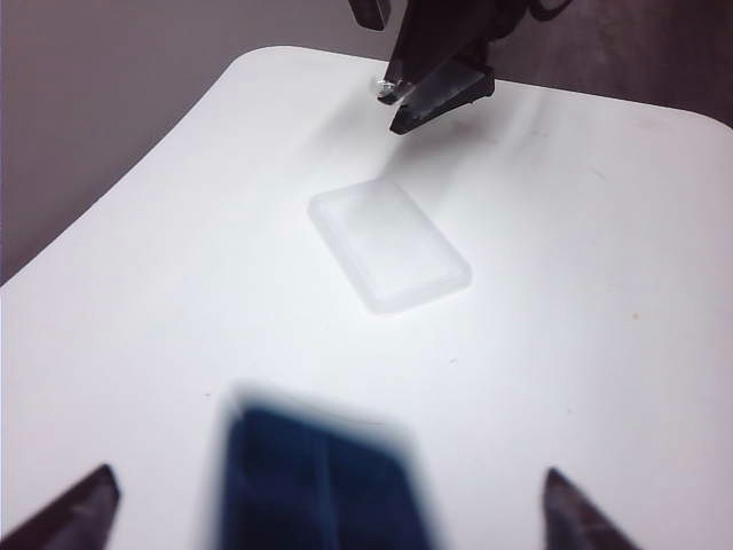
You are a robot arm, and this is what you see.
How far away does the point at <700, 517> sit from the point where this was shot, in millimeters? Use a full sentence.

The point at <700, 517> is at a depth of 215 mm.

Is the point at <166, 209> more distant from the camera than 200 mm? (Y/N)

Y

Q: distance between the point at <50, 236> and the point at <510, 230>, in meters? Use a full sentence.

Going straight from the point at <50, 236> to the point at <510, 230> covers 0.671 m.

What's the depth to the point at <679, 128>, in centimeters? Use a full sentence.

From where the picture was taken, the point at <679, 128> is about 43.3 cm away.

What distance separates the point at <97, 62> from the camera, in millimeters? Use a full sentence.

The depth of the point at <97, 62> is 726 mm.

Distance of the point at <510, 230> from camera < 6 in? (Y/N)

N

